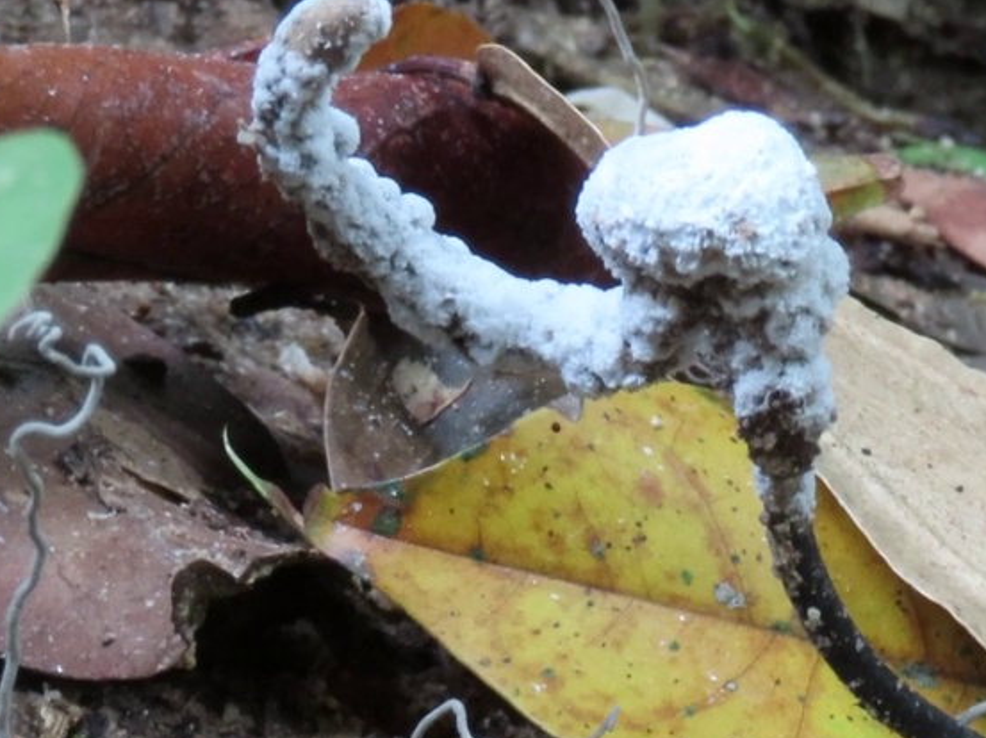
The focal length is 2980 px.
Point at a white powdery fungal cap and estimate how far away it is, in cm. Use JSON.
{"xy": [705, 204], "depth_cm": 15.2}
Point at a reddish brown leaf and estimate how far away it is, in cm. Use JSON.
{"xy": [191, 163], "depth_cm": 20.8}
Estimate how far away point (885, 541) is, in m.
0.205
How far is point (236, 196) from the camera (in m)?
0.210
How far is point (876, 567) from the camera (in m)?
0.211
